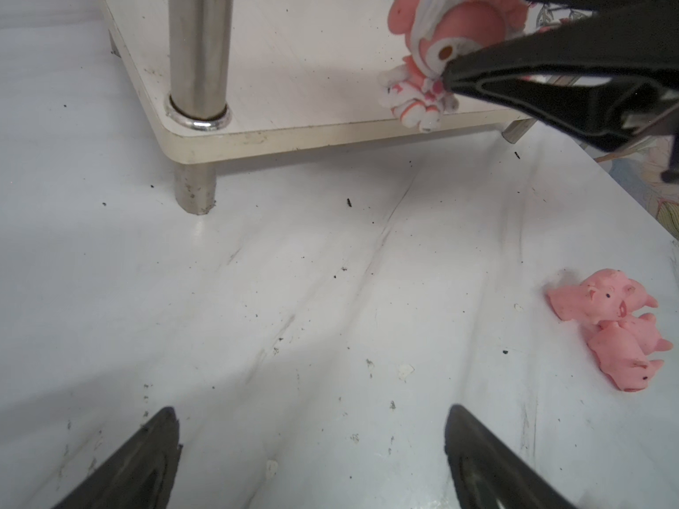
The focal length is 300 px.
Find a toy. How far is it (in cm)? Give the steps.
Location: (615, 347)
Endpoints: (607, 374), (637, 340)
Apparent span = sqrt((637 - 607)**2 + (374 - 340)**2) = 45 px
Real span ~ 3.5 cm
Distance = focal length * real span / apparent span = 300 * 3.5 / 45 = 23.3 cm
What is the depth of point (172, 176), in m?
0.203
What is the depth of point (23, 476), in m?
0.112
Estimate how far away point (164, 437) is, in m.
0.085
